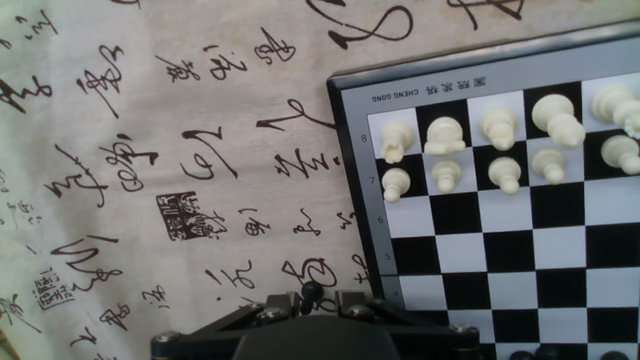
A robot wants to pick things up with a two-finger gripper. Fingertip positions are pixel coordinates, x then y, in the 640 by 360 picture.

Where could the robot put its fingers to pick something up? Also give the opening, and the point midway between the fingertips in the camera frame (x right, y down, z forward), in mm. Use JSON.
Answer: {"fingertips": [[444, 162], [447, 99]], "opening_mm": 29, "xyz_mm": [54, -19, 200]}

